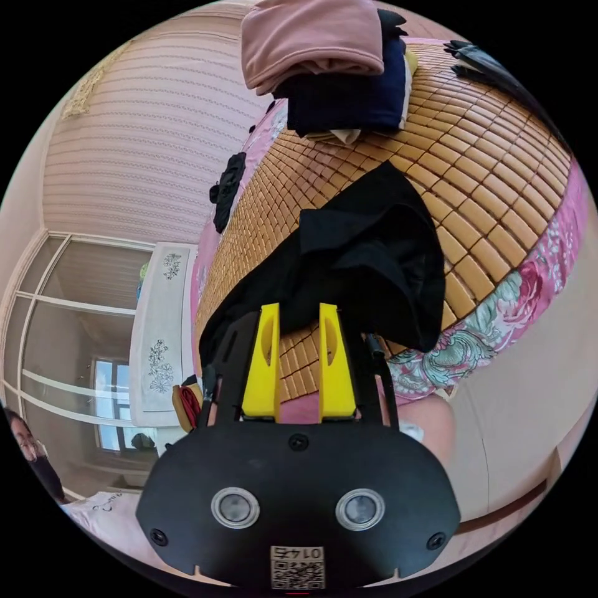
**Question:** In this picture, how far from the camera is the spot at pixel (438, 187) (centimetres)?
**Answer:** About 14.3 centimetres

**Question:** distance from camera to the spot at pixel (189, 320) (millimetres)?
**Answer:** About 1535 millimetres

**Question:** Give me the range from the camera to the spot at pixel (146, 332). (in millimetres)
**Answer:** About 1224 millimetres

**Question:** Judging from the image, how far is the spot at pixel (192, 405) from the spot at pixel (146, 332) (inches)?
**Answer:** About 36.6 inches

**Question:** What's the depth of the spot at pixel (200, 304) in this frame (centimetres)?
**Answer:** About 128.8 centimetres

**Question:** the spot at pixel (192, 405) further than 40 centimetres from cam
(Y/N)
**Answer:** Y

